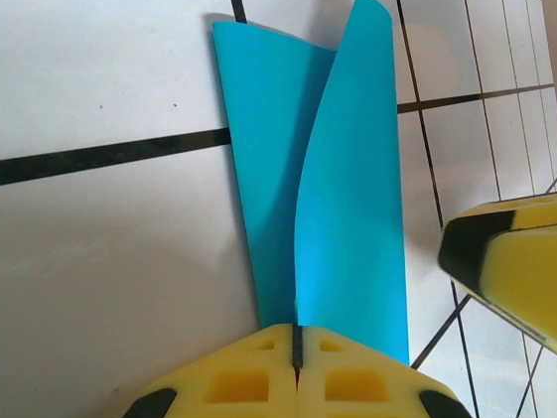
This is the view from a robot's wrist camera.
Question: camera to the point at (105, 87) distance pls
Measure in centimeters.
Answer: 7.6 cm.

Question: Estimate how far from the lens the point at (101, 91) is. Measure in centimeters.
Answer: 7.5 cm.

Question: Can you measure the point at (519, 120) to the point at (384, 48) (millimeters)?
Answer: 238 mm.

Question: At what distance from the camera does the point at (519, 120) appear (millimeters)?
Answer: 313 mm.

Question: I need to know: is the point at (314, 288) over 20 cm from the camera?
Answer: No.

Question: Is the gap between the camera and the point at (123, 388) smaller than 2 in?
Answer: No.

